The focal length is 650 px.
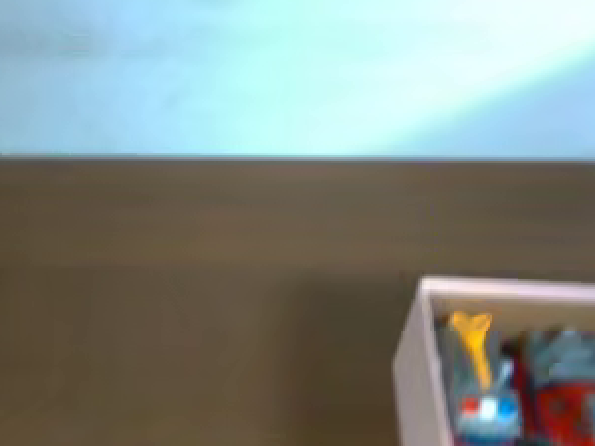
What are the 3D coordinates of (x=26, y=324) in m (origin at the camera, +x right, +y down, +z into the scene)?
(-0.224, 0.084, 0.506)

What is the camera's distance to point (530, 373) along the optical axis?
44.7 centimetres

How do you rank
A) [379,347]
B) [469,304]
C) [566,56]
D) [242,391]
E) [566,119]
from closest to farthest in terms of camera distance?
[469,304] < [242,391] < [379,347] < [566,56] < [566,119]

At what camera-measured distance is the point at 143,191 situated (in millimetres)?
632

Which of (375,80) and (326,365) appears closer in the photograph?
(326,365)

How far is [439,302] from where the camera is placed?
43.9cm

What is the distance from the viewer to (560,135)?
0.68m

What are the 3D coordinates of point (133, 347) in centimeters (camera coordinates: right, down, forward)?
(-13.0, 9.9, 49.6)

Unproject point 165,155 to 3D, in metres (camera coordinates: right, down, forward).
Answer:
(-0.140, -0.071, 0.672)

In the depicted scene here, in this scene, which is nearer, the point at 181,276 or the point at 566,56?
the point at 181,276

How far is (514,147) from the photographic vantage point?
688 mm

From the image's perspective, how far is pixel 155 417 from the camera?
1.490ft

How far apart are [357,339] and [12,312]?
286 millimetres

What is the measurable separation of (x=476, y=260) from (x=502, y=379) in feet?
0.60

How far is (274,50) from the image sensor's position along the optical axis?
596 mm

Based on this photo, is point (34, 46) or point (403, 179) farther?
point (403, 179)

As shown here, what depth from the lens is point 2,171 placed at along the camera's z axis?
64.3 cm

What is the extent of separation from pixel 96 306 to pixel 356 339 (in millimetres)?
215

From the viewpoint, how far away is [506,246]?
603mm

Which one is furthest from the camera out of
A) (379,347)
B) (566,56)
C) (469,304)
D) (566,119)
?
(566,119)

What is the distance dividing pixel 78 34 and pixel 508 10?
0.38 m

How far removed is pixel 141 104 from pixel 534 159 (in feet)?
1.32

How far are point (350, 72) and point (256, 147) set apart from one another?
0.12 meters
